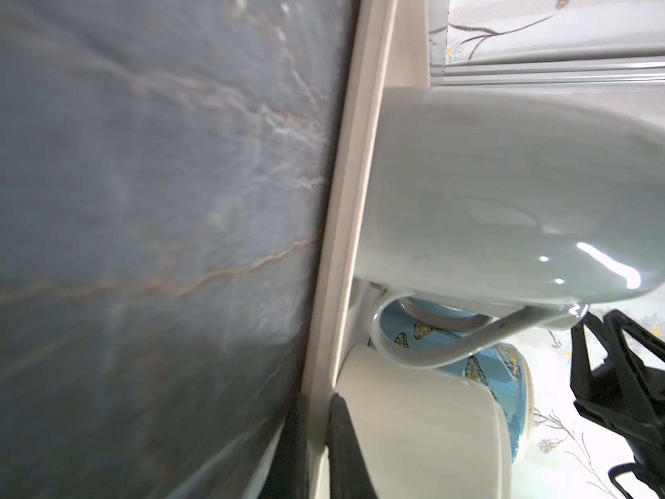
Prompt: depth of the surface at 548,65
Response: 55.5 cm from the camera.

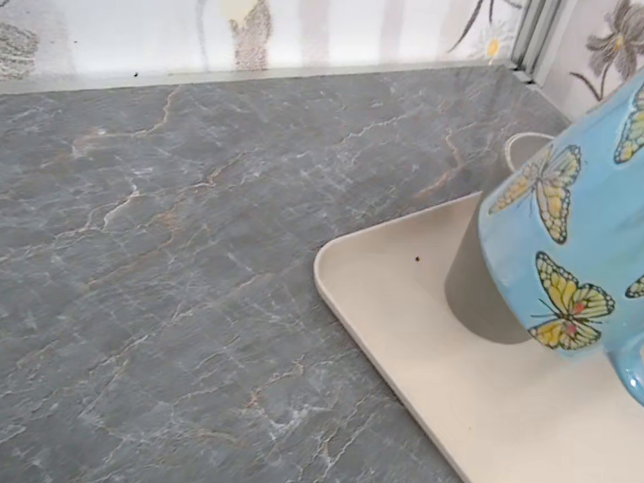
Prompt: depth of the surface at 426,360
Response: 35.8 cm from the camera.

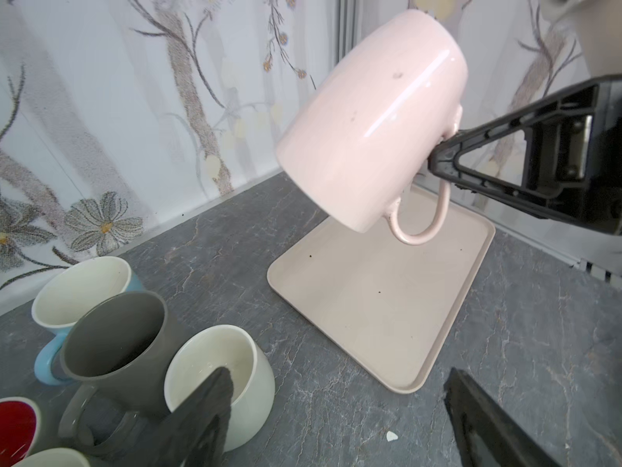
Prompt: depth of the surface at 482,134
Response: 13.8 cm from the camera.

